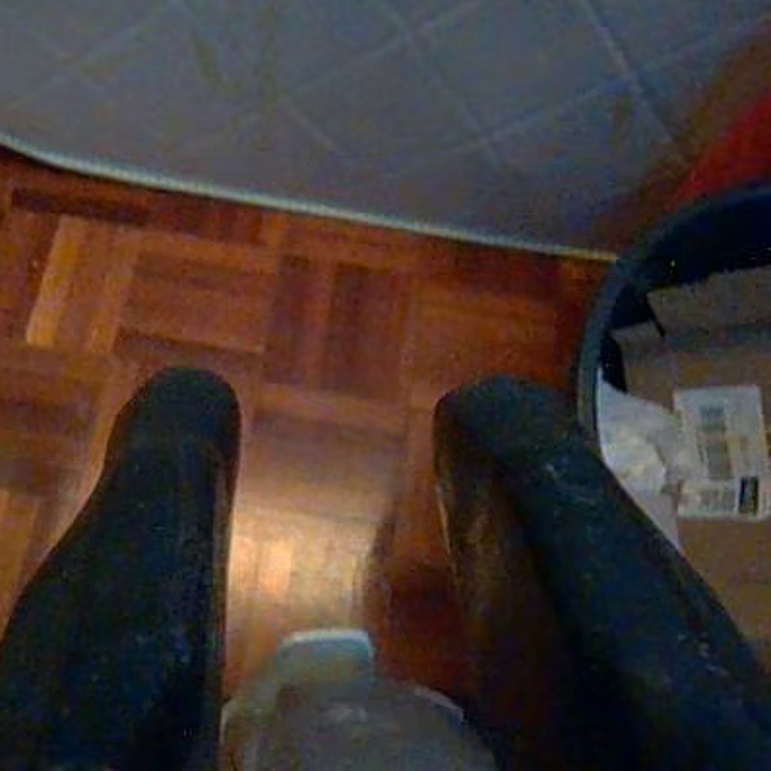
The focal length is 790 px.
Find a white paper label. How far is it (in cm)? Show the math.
Location: (729, 485)
Opposite edges: (723, 388), (726, 518)
Apparent span = √((726 - 723)² + (518 - 388)²) = 130 px
True span ≈ 7.7 cm
Distance from the camera = focal length · true span / apparent span = 790 · 7.7 / 130 = 46.8 cm
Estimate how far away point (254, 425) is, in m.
0.616
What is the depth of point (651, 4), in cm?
45.4
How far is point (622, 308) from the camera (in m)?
0.445
